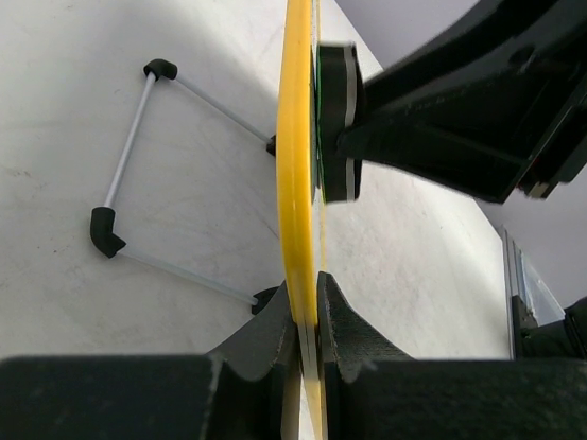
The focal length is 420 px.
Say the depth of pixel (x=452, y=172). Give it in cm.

Pixel (x=452, y=172) sits about 19.1 cm away.

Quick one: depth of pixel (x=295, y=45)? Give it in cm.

9.8 cm from the camera.

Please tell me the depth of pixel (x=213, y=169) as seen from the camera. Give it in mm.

Depth: 301 mm.

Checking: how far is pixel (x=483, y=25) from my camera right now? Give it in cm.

Pixel (x=483, y=25) sits about 18.1 cm away.

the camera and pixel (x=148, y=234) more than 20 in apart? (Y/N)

N

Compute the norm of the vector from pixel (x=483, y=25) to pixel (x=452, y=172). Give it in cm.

Estimated: 6.5 cm.

